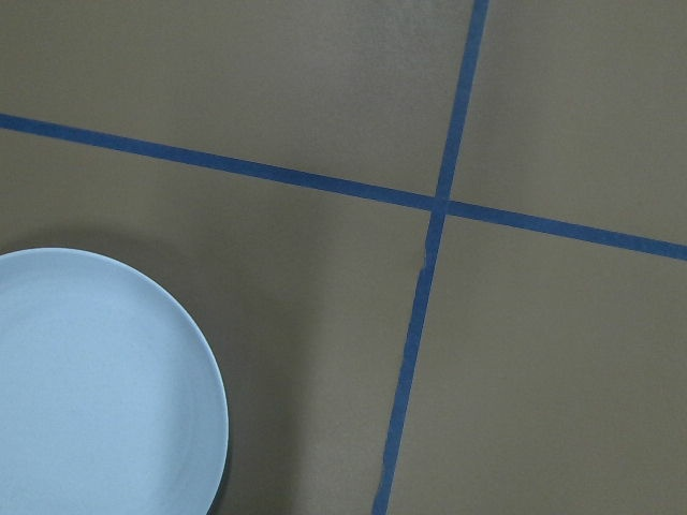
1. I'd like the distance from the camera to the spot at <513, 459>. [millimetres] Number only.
343
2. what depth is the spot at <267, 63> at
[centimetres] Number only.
34.4
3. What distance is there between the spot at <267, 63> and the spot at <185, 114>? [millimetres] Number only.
67
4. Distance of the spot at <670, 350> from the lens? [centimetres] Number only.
34.3
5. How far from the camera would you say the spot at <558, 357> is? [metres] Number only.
0.343
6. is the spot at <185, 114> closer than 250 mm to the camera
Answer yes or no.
no
